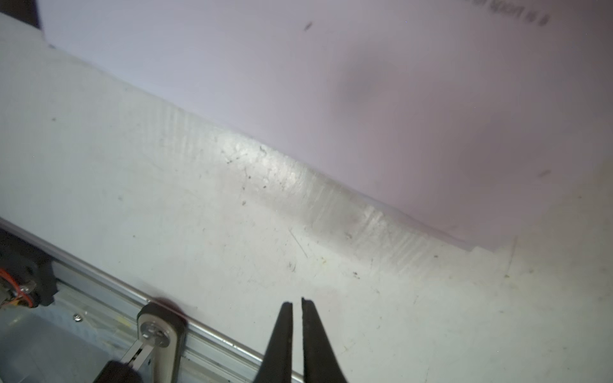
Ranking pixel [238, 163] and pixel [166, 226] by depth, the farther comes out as pixel [166, 226].
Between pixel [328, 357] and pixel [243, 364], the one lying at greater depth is pixel [243, 364].
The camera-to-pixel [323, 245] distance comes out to 126 millimeters.
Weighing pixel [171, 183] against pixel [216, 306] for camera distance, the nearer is pixel [171, 183].
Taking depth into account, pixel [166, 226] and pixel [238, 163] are 78 millimeters apart.
